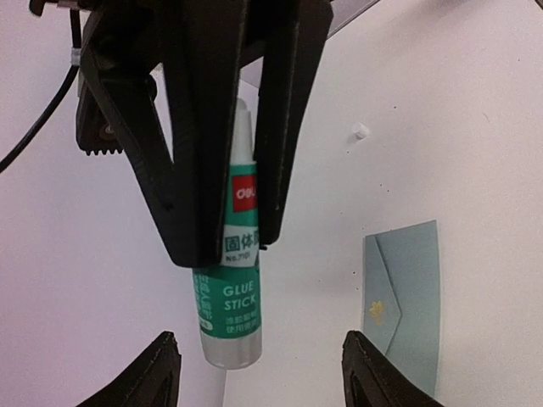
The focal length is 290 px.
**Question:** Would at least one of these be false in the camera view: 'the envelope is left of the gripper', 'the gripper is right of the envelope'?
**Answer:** yes

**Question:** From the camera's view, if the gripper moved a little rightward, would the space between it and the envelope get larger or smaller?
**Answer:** smaller

